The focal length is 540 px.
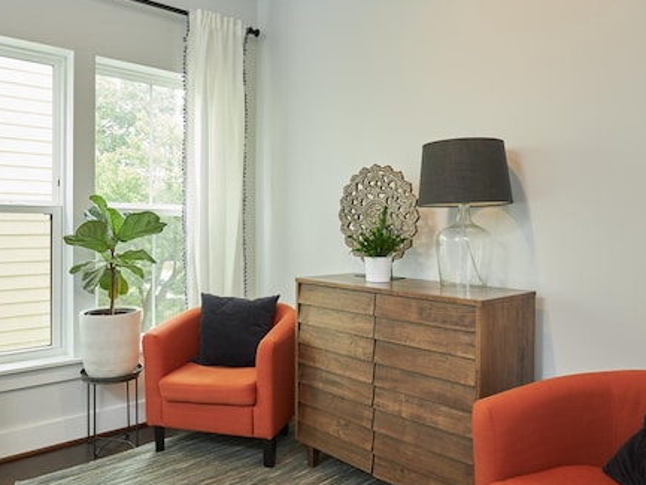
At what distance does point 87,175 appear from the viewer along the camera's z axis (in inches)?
129

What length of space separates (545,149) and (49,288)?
287cm

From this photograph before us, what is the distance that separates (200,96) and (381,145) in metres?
1.31

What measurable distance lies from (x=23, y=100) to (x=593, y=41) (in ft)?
9.89

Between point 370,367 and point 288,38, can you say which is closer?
point 370,367

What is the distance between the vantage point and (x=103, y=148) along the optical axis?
3427 mm

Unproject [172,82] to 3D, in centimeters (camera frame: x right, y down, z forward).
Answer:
(-105, -111, 375)

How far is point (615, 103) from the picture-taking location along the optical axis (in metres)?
2.28

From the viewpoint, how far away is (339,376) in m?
2.76

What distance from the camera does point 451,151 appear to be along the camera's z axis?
2.43 meters

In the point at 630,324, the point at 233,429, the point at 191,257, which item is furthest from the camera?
the point at 191,257

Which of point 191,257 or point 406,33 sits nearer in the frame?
point 406,33

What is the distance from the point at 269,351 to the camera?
2.86m

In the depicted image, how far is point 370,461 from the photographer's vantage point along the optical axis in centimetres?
260

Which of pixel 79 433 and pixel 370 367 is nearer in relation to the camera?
pixel 370 367

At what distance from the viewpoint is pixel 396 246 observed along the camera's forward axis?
9.25 ft

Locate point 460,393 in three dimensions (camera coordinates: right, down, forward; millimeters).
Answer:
(560, 615, 2246)

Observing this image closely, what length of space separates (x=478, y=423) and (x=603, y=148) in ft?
4.20

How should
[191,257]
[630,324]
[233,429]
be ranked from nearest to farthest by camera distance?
[630,324] < [233,429] < [191,257]

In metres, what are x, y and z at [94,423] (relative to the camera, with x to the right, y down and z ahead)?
(-1.34, 1.06, 3.20)

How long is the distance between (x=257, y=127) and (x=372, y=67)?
1170 mm

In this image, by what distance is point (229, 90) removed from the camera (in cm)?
380

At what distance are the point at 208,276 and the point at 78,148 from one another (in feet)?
3.76
